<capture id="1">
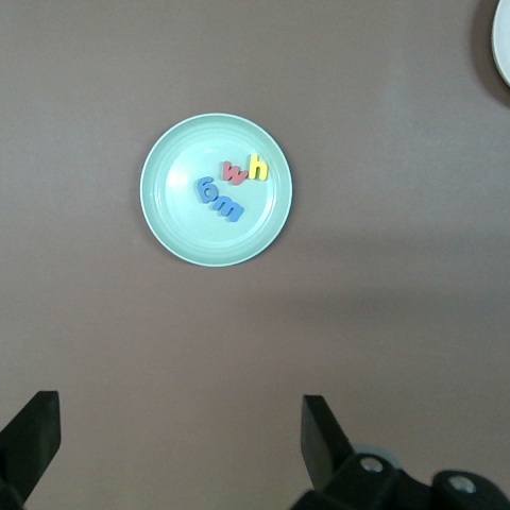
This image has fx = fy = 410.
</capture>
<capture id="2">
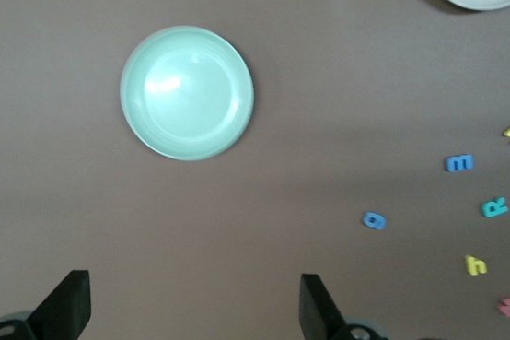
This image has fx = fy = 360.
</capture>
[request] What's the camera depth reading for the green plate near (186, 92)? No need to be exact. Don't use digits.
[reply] Twenty-two inches
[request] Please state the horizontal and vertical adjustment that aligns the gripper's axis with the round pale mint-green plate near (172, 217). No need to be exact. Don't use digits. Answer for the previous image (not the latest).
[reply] Left by two inches; up by three inches
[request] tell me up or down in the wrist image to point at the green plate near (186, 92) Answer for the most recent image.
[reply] Up
